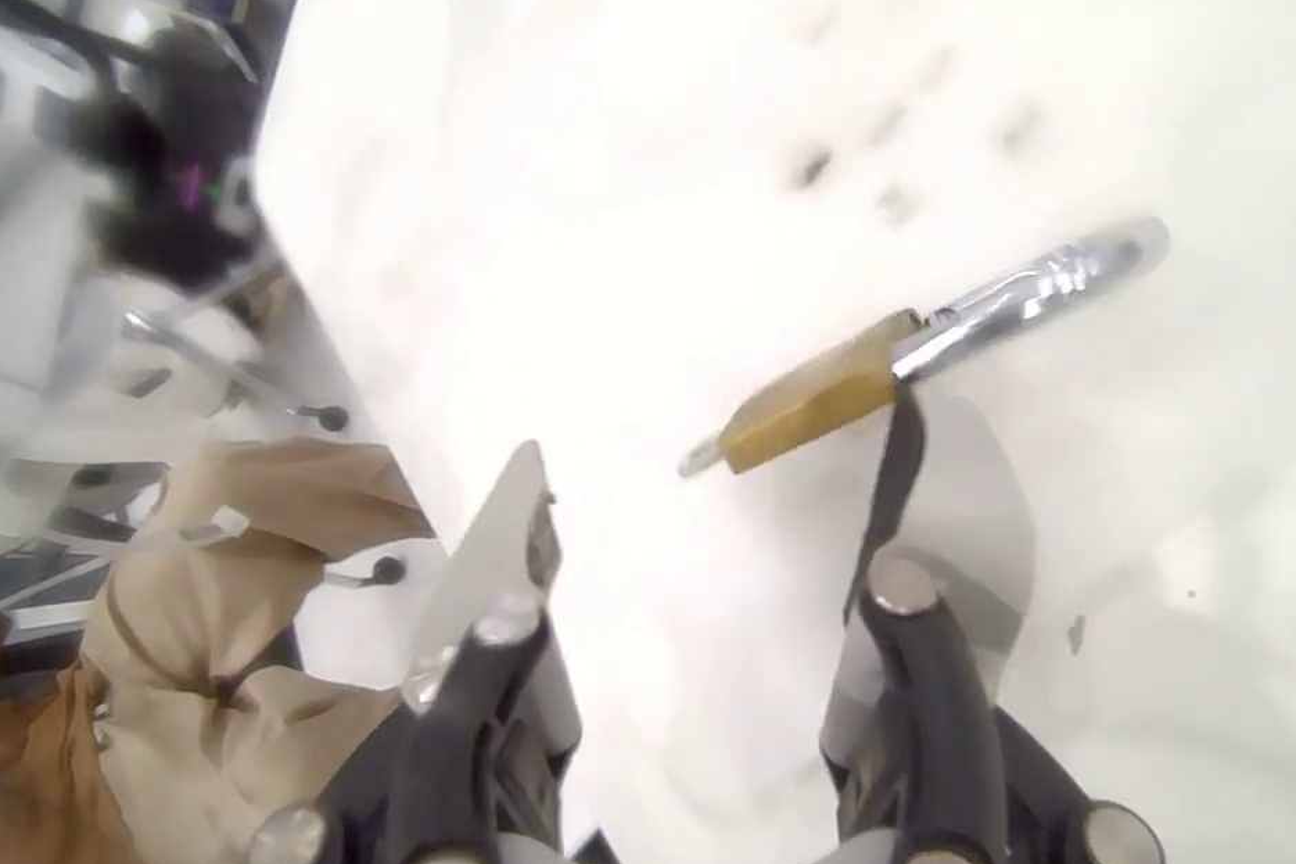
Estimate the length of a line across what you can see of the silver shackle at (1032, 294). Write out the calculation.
Real size ≈ 5.6 cm
Edges: (893, 364), (1166, 227)
Apparent size = √((1166 − 893)² + (364 − 227)²) = 305 px
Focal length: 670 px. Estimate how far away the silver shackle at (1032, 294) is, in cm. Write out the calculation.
Depth = focal length × real size ÷ apparent size = 670 × 5.6 ÷ 305 = 12.3 cm
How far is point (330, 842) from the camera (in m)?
0.067
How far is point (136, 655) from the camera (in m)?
0.747
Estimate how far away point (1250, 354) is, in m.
0.112
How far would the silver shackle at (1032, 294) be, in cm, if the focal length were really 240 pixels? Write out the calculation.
Depth = focal length × real size ÷ apparent size = 240 × 5.6 ÷ 305 = 4.4 cm
